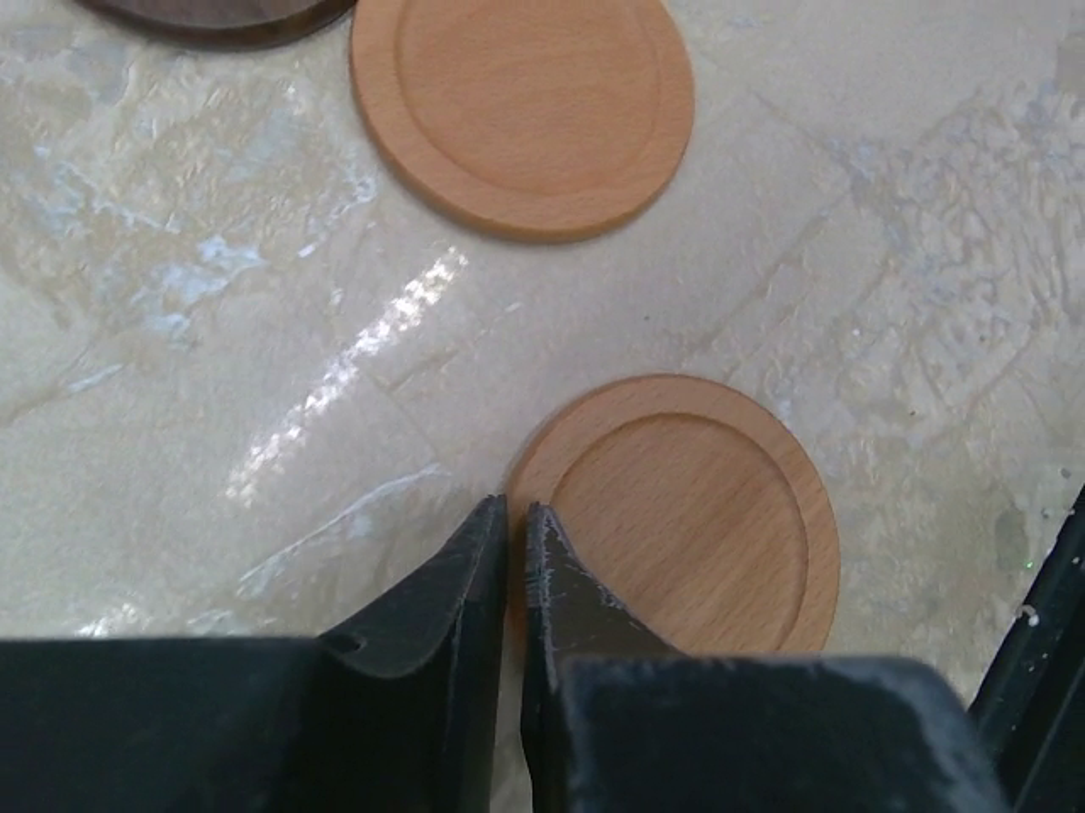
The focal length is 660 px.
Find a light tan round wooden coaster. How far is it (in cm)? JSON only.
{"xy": [536, 119], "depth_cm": 16.8}
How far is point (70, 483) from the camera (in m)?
0.138
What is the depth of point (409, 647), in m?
0.074
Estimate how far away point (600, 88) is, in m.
0.173
